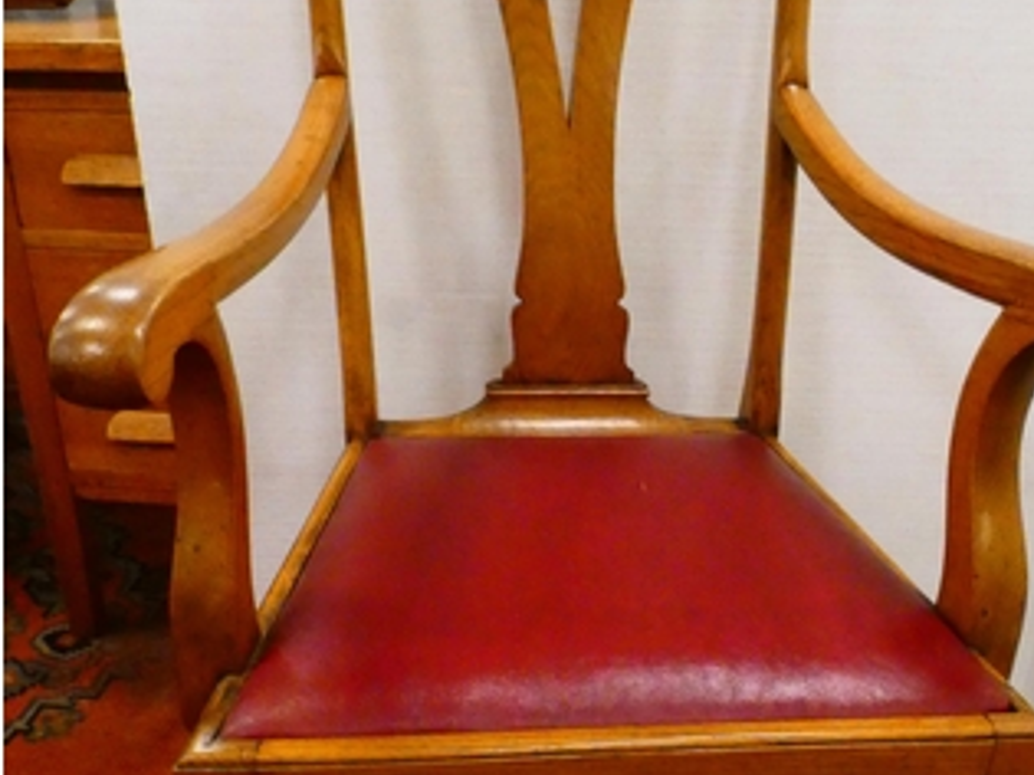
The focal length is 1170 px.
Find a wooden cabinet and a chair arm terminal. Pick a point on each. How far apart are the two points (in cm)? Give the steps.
Wooden cabinet: pixel (64, 254), depth ≈ 128.9 cm
Chair arm terminal: pixel (1009, 270), depth ≈ 71.2 cm
Offset in the image plane ≈ 85.9 cm
Depth offset = 128.9 − 71.2 = 57.7 cm
Total distance = √(offset in the image plane² + depth offset²) = √(85.9² + 57.7²) = 103.5 cm
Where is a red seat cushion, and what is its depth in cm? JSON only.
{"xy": [592, 599], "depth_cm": 76.6}
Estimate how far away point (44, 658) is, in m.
1.482
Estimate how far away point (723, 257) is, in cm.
117.1
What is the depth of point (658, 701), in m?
0.703
